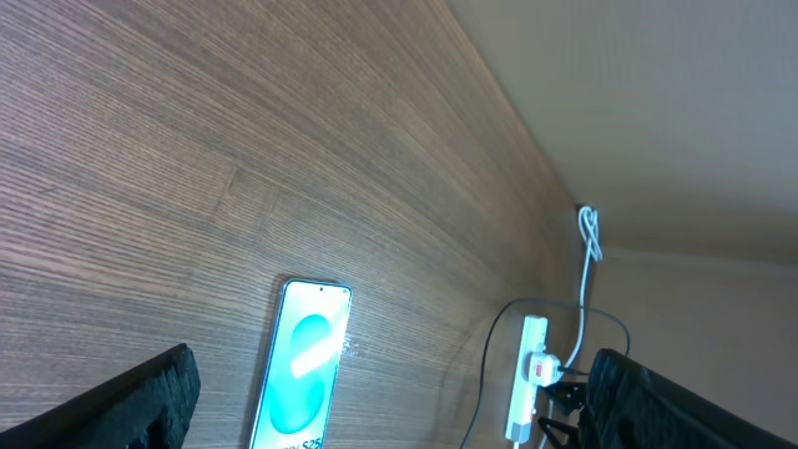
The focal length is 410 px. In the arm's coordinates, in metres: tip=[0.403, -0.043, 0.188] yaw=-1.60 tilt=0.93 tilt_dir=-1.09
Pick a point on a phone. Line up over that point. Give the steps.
Phone: at (292, 413)
Spot straight below the gripper: (124, 270)
Gap right in the picture ≈ 0.109 m
Gap up in the picture ≈ -0.125 m
Picture right, in the arm's axes = (cos(yaw), sin(yaw)) = (cos(-1.60), sin(-1.60)) = (-0.029, -1.000)
Picture up, in the arm's axes = (-sin(yaw), cos(yaw)) = (1.000, -0.029)
Move = gap right * picture right + gap up * picture up = 0.109 * (-0.029, -1.000) + (-0.125) * (1.000, -0.029) = (-0.128, -0.105) m
New position = tip + move = (0.403, -0.043) + (-0.128, -0.105) = (0.275, -0.148) m
Length of the move = sqrt((-0.128)^2 + (-0.105)^2) = 0.166 m
Lined up already (within 0.02 m)? 0.166 >= 0.02, so no
